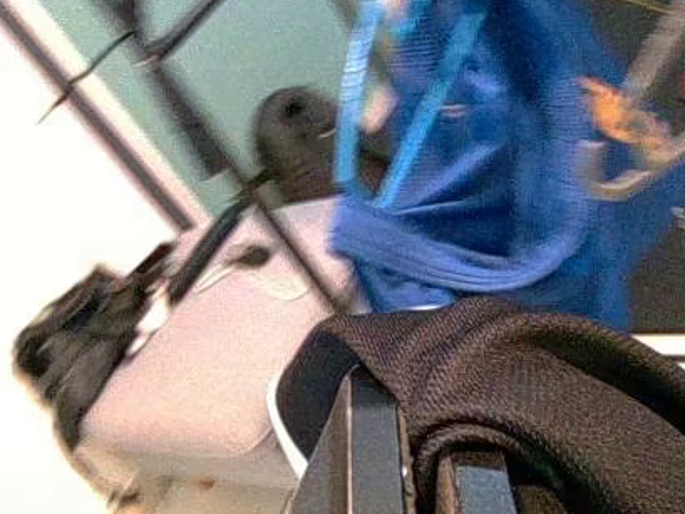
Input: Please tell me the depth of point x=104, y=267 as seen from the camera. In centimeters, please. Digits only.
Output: 130
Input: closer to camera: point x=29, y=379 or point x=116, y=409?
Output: point x=116, y=409
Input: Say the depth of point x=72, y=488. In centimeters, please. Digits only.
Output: 128
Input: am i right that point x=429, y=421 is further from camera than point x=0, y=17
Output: nope
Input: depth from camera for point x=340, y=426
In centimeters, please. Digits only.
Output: 8
